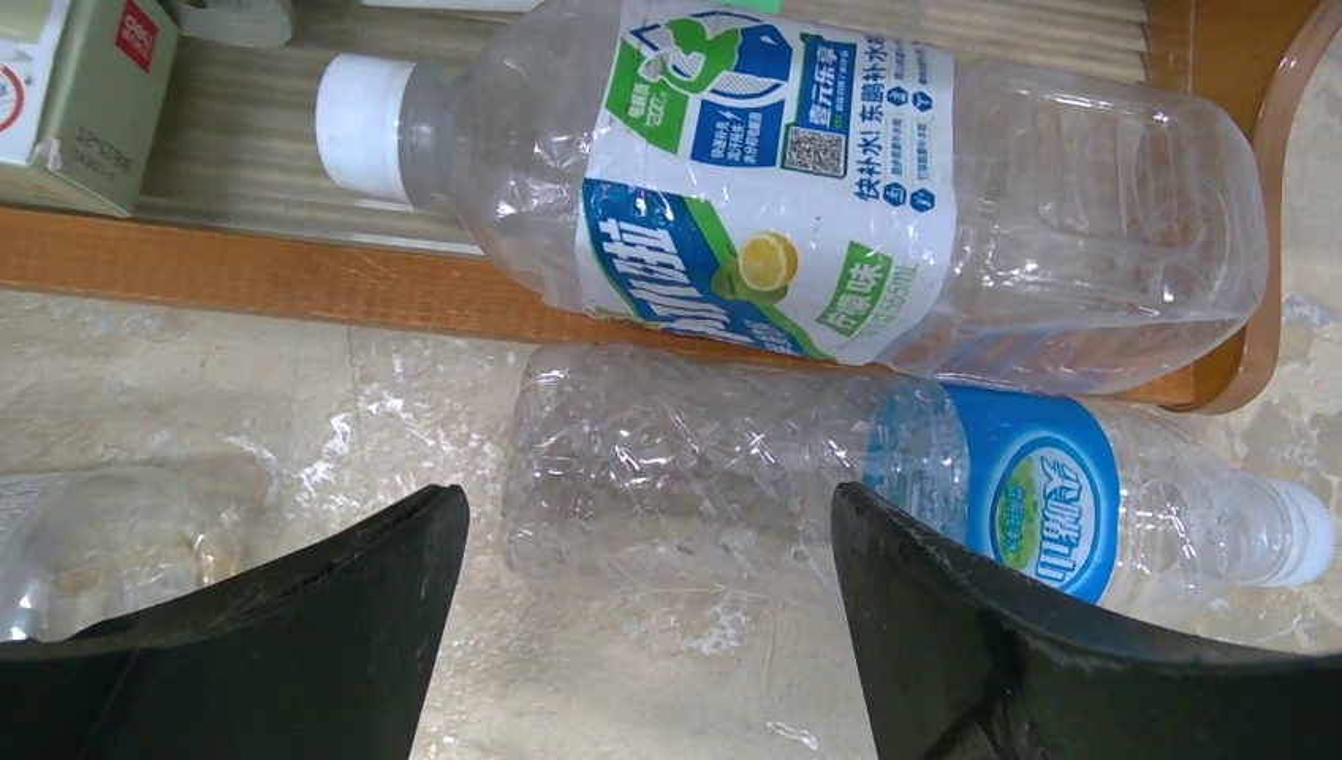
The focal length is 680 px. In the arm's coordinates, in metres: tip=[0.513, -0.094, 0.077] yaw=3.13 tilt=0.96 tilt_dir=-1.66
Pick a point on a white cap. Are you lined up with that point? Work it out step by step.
White cap: at (361, 94)
Where the gripper would land if lowered straight down: (634, 489)
Gap right in the image ≈ -0.061 m
Gap up in the image ≈ 0.083 m
Image right, in the arm's axes = (cos(yaw), sin(yaw)) = (cos(3.13), sin(3.13)) = (-1.000, 0.012)
Image up, in the arm's axes = (-sin(yaw), cos(yaw)) = (-0.012, -1.000)
Move = gap right × image right + gap up × image up = -0.061 × (-1.000, 0.012) + 0.083 × (-0.012, -1.000) = (0.060, -0.084) m
Target = tip + move = (0.513, -0.094) + (0.060, -0.084) = (0.573, -0.178) m
Distance to move = √(0.060² + (-0.084)²) = 0.103 m
Lined up (within 0.02 m)? 0.103 ≥ 0.02, so no
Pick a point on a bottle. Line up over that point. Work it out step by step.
Bottle: at (747, 178)
Where the gripper would land if lowered straight down: (634, 489)
Gap right in the image ≈ 0.016 m
Gap up in the image ≈ 0.059 m
Image right, in the arm's axes = (cos(yaw), sin(yaw)) = (cos(3.13), sin(3.13)) = (-1.000, 0.012)
Image up, in the arm's axes = (-sin(yaw), cos(yaw)) = (-0.012, -1.000)
Move = gap right × image right + gap up × image up = 0.016 × (-1.000, 0.012) + 0.059 × (-0.012, -1.000) = (-0.017, -0.059) m
Target = tip + move = (0.513, -0.094) + (-0.017, -0.059) = (0.496, -0.153) m
Distance to move = √((-0.017)² + (-0.059)²) = 0.061 m
Already lined up (within 0.02 m)? 0.061 ≥ 0.02, so no
